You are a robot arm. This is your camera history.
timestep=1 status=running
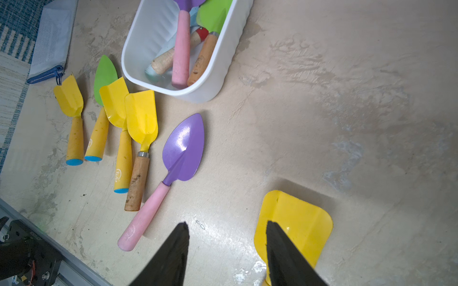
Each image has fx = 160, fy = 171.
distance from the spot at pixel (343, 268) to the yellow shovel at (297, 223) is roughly 64mm
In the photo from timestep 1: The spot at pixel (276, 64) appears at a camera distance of 239mm.
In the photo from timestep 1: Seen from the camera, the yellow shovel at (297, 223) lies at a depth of 188mm.
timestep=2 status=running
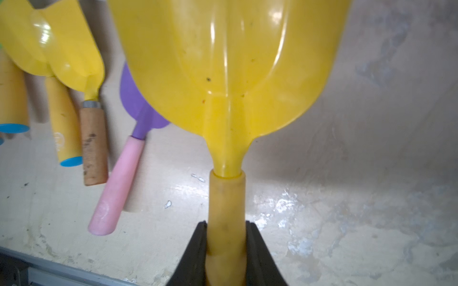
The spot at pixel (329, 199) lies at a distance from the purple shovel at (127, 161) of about 210mm.
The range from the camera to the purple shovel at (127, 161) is 175mm.
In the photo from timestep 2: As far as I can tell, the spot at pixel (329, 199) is 155mm from the camera.
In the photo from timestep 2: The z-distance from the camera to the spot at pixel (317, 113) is 152mm.
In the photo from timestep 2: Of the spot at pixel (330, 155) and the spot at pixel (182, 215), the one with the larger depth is the spot at pixel (182, 215).
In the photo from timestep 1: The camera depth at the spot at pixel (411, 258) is 161mm.
